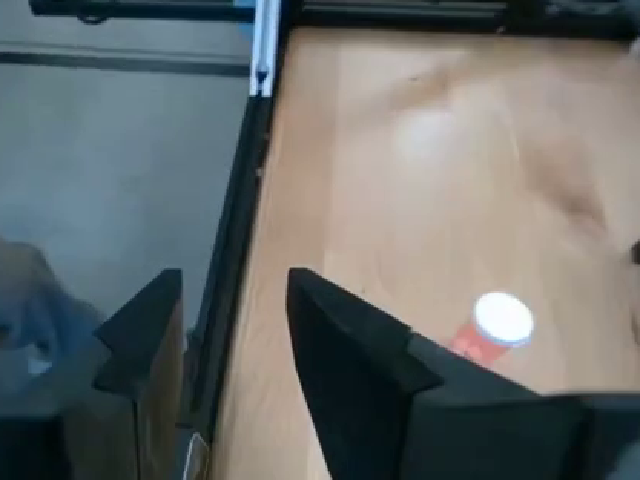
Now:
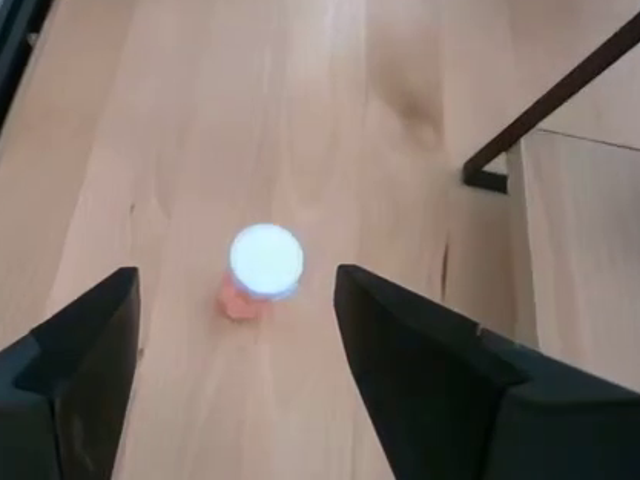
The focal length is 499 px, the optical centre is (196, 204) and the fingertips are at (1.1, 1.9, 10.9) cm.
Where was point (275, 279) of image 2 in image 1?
[514, 331]
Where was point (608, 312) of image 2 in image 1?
out of view
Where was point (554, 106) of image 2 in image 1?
out of view
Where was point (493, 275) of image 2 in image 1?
out of view
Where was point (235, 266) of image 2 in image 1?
[478, 318]
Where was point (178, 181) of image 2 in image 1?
[394, 270]
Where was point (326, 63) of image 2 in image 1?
[491, 177]
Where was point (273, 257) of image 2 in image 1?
[509, 314]
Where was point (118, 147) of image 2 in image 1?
[345, 250]
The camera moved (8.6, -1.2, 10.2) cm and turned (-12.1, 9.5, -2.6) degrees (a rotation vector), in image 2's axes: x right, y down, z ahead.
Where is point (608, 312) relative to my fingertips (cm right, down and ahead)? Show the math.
In image 1: out of view, so can't triangulate
Depth by eye ~ 19.2 cm
Right of the camera ~ 16.1 cm
Down from the camera ~ 4.2 cm
Offset = (right, down, depth) - fingertips = (16.1, 4.2, 19.2) - (1.1, 1.9, 10.9) = (15.0, 2.3, 8.3) cm
If I closed now, would that point be between the fingertips? no
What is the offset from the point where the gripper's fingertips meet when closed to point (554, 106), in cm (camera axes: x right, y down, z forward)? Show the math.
In image 1: out of view, so can't triangulate
Depth by eye ~ 20.3 cm
Right of the camera ~ 14.8 cm
Down from the camera ~ -4.0 cm
Offset = (right, down, depth) - fingertips = (14.8, -4.0, 20.3) - (1.1, 1.9, 10.9) = (13.7, -5.9, 9.4) cm
If I closed now, would that point be between the fingertips? no
